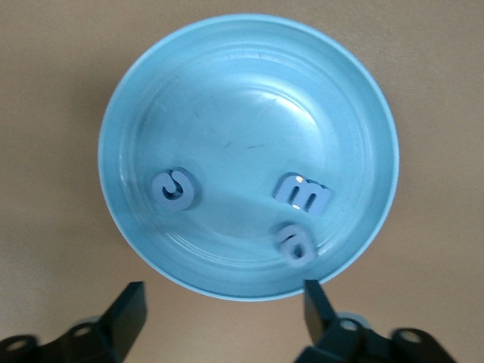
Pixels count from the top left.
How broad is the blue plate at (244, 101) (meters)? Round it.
0.19
